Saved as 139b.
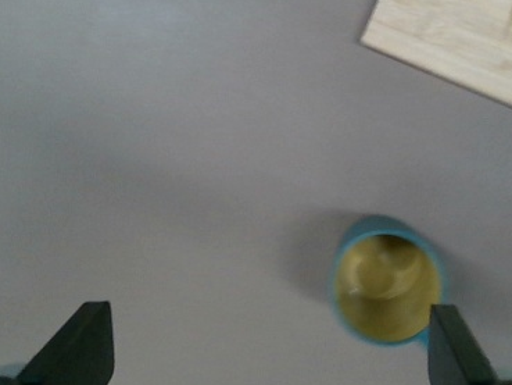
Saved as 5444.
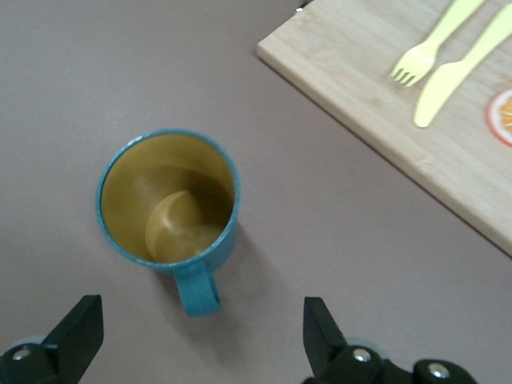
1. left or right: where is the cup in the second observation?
left
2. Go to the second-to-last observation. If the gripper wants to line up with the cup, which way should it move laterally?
right
